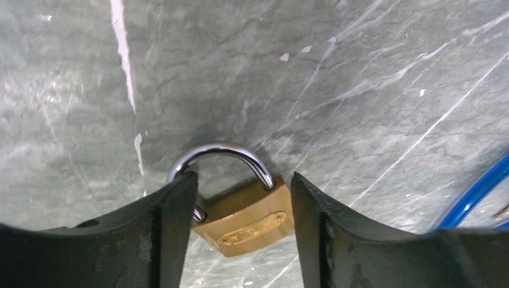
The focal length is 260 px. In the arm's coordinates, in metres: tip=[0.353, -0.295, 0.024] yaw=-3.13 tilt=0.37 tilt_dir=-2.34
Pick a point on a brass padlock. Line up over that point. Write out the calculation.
Brass padlock: at (246, 221)
Going straight down, the gripper lands at: (239, 165)
Offset right in the picture: about 0.001 m
Offset up in the picture: about -0.035 m
Picture right, in the arm's axes = (cos(yaw), sin(yaw)) = (cos(-3.13), sin(-3.13)) = (-1.000, -0.012)
Picture up, in the arm's axes = (-sin(yaw), cos(yaw)) = (0.012, -1.000)
Move = offset right * picture right + offset up * picture up = 0.001 * (-1.000, -0.012) + (-0.035) * (0.012, -1.000) = (-0.001, 0.035) m
Target = tip + move = (0.353, -0.295) + (-0.001, 0.035) = (0.352, -0.260) m
Distance to move = sqrt((-0.001)^2 + 0.035^2) = 0.035 m
Already lined up (within 0.02 m)? 0.035 >= 0.02, so no
